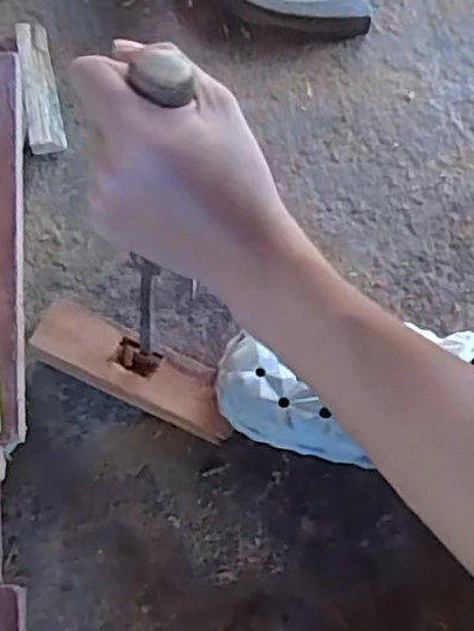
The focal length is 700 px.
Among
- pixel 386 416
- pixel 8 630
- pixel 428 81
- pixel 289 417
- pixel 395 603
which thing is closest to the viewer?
pixel 386 416

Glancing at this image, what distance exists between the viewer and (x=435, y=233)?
0.601m

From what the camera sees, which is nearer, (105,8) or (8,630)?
(8,630)

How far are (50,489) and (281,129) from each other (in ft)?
1.178

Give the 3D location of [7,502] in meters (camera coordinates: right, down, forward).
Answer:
(-0.170, 0.139, 0.514)

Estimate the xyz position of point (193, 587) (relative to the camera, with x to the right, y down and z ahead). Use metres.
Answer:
(-0.031, 0.197, 0.505)

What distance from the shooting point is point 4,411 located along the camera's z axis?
1.434 ft

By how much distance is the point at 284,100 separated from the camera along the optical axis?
0.635 metres

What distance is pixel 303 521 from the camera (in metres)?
0.526

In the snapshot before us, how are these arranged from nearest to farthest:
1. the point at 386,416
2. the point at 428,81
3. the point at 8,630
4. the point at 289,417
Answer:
the point at 386,416 < the point at 8,630 < the point at 289,417 < the point at 428,81

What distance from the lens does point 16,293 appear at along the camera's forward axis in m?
0.469

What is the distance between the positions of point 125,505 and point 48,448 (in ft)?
0.237

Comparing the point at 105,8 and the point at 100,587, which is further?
the point at 105,8

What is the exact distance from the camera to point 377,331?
0.324 meters

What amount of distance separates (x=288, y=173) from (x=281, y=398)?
0.747ft

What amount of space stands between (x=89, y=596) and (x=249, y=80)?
452mm

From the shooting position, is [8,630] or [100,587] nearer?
[8,630]

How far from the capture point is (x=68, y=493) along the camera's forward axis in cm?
51.6

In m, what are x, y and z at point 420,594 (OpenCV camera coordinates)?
(0.135, 0.206, 0.519)

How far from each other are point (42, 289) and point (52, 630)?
25.6cm

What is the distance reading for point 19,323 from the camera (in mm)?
463

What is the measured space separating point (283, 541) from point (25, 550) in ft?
0.622

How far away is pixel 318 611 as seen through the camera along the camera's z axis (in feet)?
1.669
